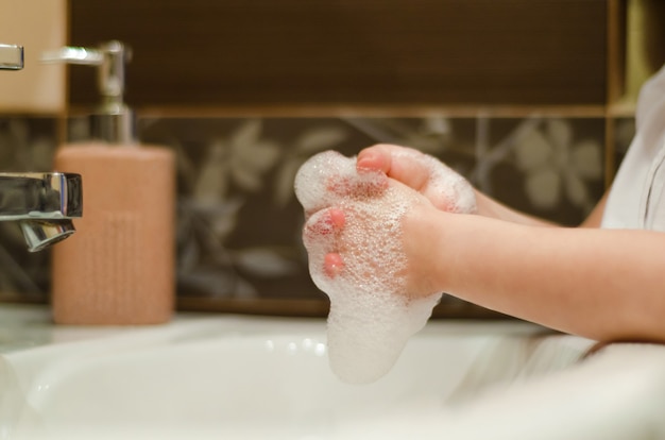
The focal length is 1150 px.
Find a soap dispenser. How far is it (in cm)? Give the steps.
Position in the image: (115, 212)
Edges: (111, 41), (119, 324)
Span in the image = sqrt((119 - 111)^2 + (324 - 41)^2) = 283 px
True span ≈ 17.6 cm
Distance from the camera = focal length * true span / span in the image = 1150 * 17.6 / 283 = 71.5 cm
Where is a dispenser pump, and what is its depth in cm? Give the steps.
Position in the image: (108, 87)
Edges: (88, 48), (126, 144)
Span in the image = sqrt((126 - 88)^2 + (144 - 48)^2) = 103 px
True span ≈ 6.5 cm
Distance from the camera = focal length * true span / span in the image = 1150 * 6.5 / 103 = 72.6 cm
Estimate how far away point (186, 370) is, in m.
0.669
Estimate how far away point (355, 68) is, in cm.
77.9
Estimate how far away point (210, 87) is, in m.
0.789
